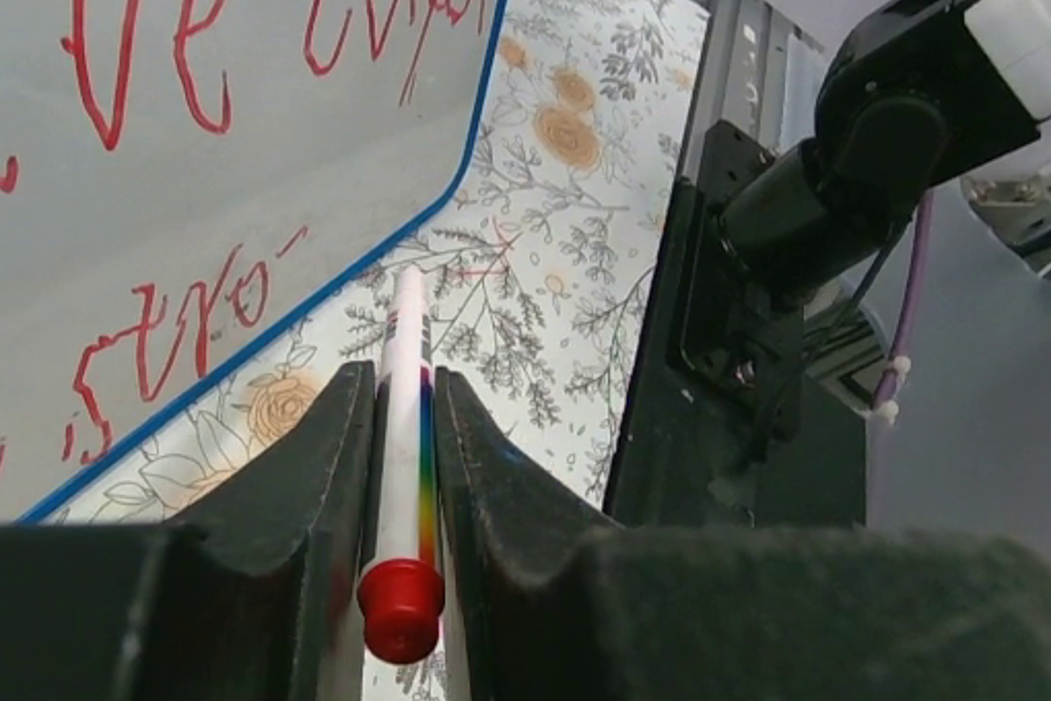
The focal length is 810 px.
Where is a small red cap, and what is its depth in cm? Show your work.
Pixel: (398, 590)
Edges: (400, 559), (400, 662)
Size in the image = 662 - 559 = 103 px
Actual size ~ 1.1 cm
Distance from the camera = focal length * actual size / size in the image = 810 * 1.1 / 103 = 8.7 cm
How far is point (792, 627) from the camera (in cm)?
3.1
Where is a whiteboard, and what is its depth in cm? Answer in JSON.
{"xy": [128, 54], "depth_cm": 15.5}
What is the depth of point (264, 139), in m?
0.205
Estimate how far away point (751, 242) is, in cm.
38.8
